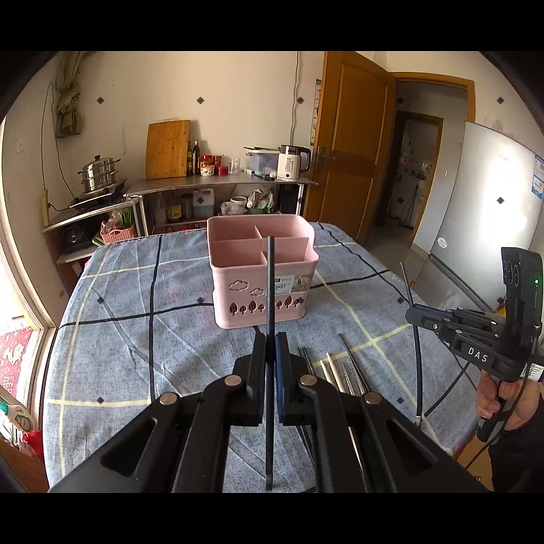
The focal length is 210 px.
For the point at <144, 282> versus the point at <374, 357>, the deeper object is the point at <144, 282>.
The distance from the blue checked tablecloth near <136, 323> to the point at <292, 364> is 29.7 centimeters.
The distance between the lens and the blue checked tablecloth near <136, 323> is 28.5 centimeters.
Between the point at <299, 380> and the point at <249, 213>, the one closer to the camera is the point at <299, 380>.
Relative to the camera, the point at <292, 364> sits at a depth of 9.1 centimeters.
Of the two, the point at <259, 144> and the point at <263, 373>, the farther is the point at <259, 144>.
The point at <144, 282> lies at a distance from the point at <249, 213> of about 127.0 centimeters.
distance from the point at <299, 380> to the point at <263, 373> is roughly 1.7 centimeters
